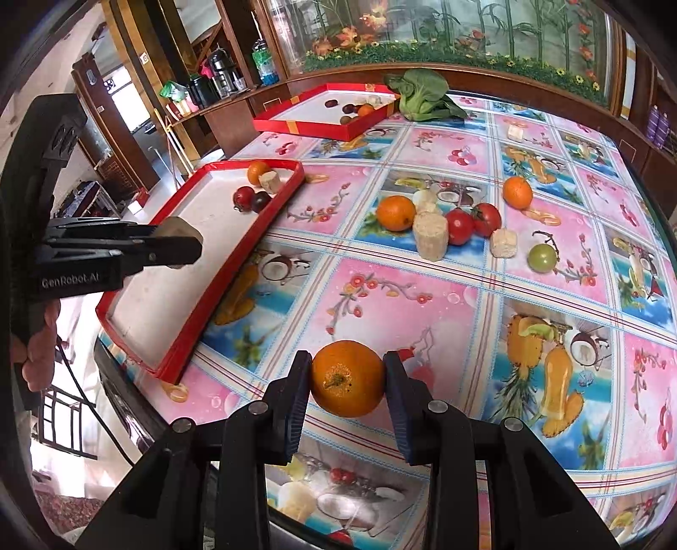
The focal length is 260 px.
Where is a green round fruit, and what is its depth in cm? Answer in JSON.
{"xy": [541, 258], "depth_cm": 17.5}
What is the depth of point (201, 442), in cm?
6.1
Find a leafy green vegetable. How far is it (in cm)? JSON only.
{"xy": [424, 88], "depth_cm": 32.8}
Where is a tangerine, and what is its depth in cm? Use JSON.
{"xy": [518, 193], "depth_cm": 21.3}
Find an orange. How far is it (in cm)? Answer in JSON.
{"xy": [349, 375], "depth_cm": 9.8}
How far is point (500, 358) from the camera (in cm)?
16.0
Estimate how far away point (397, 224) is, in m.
0.225
